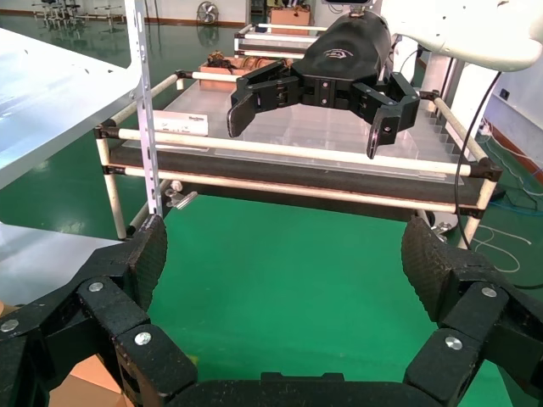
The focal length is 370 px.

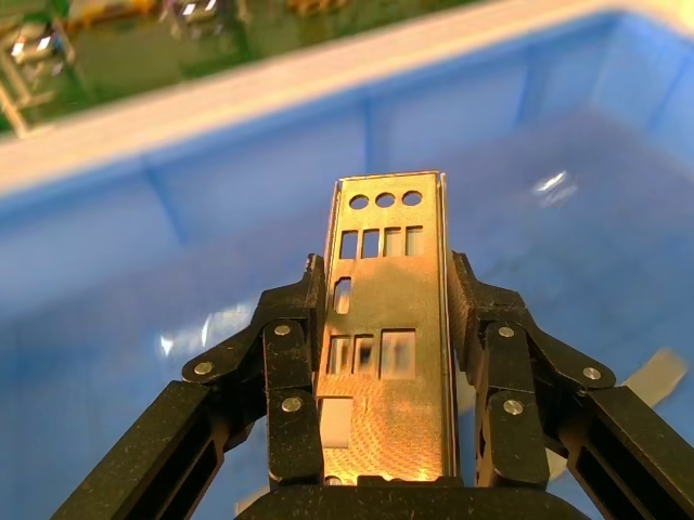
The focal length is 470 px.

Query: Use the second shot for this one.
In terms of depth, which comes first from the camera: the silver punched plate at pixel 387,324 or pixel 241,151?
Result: silver punched plate at pixel 387,324
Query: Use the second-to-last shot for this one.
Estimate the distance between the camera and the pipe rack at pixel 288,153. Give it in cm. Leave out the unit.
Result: 94.1
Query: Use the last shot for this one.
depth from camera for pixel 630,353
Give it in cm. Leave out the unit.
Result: 24.1
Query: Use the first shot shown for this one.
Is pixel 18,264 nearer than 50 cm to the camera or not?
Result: No
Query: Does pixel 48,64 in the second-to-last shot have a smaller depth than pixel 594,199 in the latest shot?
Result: No
